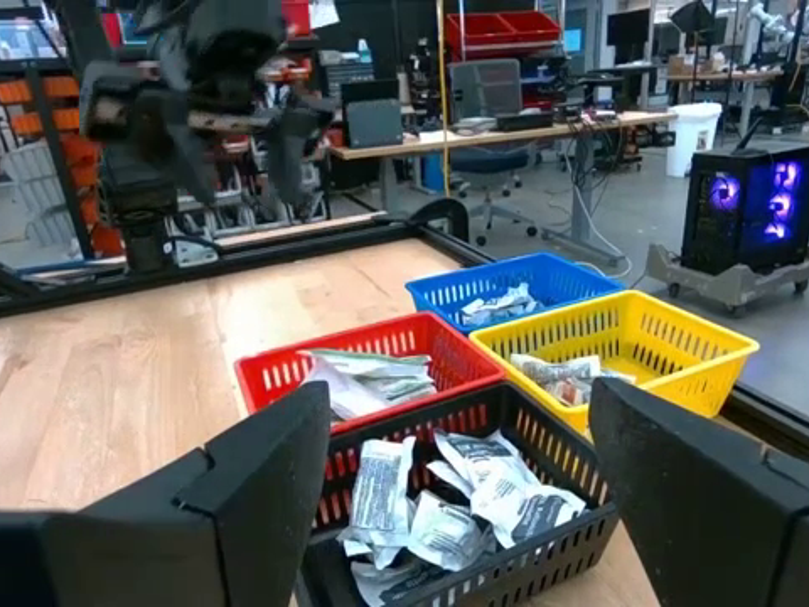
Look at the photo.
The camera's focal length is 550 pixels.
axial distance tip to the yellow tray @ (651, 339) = 281 mm.
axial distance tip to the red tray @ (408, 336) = 291 mm.
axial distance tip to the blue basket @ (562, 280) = 385 mm.
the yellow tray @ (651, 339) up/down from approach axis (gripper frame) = Down by 111 mm.
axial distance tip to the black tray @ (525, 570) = 89 mm.
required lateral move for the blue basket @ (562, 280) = Right.
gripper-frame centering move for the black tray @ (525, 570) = Right by 42 mm and down by 137 mm.
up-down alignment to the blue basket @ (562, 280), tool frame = Down by 97 mm.
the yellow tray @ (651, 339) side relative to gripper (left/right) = Right.
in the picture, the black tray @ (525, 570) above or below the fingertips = Below.
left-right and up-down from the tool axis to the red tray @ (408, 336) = Left by 8 mm and down by 112 mm.
